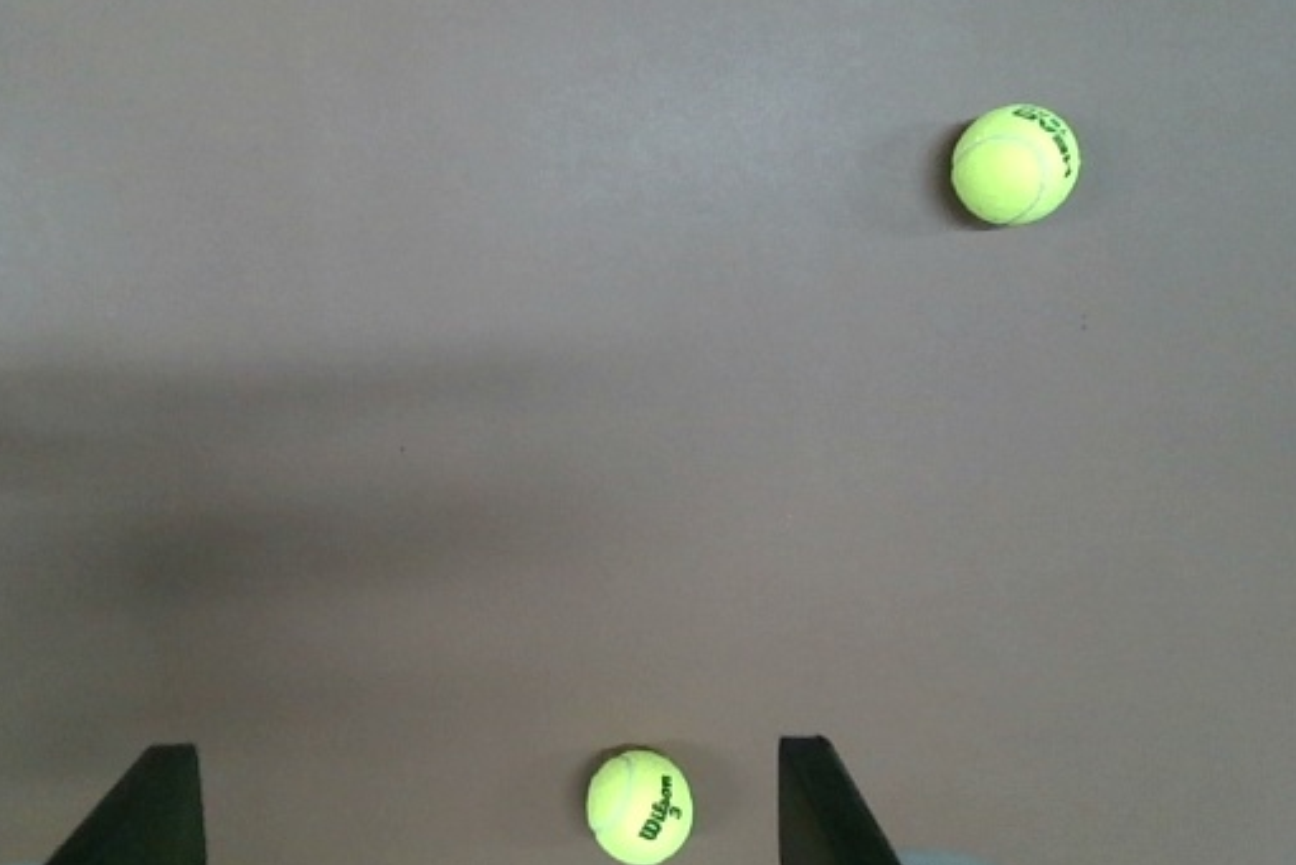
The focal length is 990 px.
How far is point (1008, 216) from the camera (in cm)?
55.3
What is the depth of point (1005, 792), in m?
0.661
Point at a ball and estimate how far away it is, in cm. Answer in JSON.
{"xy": [1015, 163], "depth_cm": 53.1}
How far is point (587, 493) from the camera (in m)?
0.626
